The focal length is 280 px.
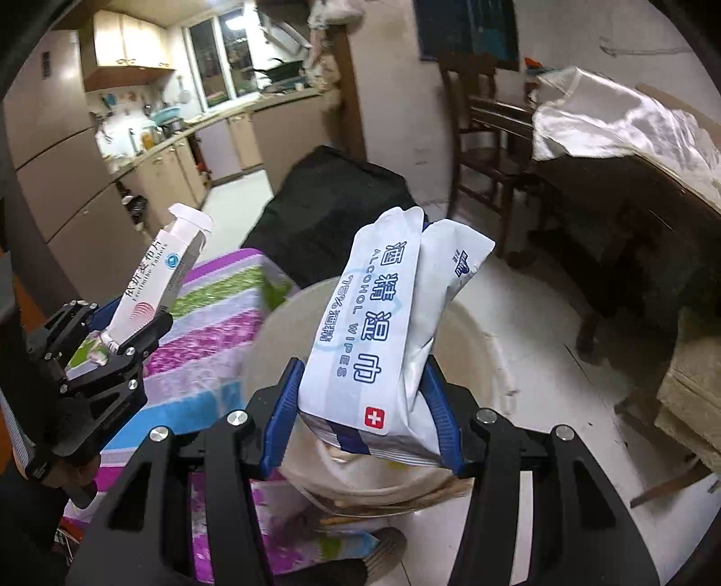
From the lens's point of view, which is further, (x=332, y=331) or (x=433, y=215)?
(x=433, y=215)

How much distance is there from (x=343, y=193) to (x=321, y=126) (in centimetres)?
61.9

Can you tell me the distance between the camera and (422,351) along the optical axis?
101 millimetres

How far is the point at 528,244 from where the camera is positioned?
97.9 centimetres

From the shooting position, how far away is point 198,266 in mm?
518

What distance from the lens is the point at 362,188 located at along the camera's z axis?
118.8cm

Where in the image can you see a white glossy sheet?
[618, 122]

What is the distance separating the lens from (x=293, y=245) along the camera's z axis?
1111 mm

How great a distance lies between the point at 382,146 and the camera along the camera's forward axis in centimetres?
131.2

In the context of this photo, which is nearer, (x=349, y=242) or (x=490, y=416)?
(x=490, y=416)

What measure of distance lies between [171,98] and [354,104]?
9.462 feet

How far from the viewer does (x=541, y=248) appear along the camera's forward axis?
0.921 meters

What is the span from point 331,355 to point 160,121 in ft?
11.489

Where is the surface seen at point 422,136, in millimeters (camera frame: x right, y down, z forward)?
(328, -891, 1321)

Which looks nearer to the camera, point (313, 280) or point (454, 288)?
point (454, 288)

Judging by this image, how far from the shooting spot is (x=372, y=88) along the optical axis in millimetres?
1076

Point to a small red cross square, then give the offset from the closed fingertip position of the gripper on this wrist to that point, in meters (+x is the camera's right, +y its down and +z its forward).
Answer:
(374,418), offset (0.003, 0.006, -0.039)

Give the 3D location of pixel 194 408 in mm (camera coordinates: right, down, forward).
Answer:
(-220, 144, 291)

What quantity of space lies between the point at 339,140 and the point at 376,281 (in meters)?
1.659
